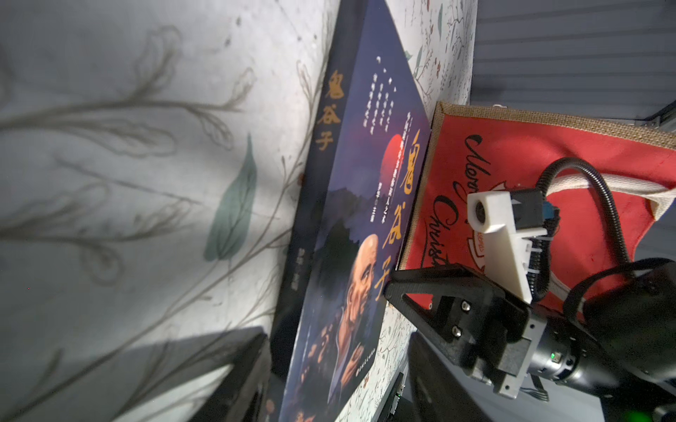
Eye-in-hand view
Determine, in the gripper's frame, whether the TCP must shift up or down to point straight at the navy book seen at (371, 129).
up

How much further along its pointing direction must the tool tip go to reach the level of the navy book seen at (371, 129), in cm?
~5.7 centimetres

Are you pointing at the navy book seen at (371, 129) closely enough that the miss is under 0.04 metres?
no

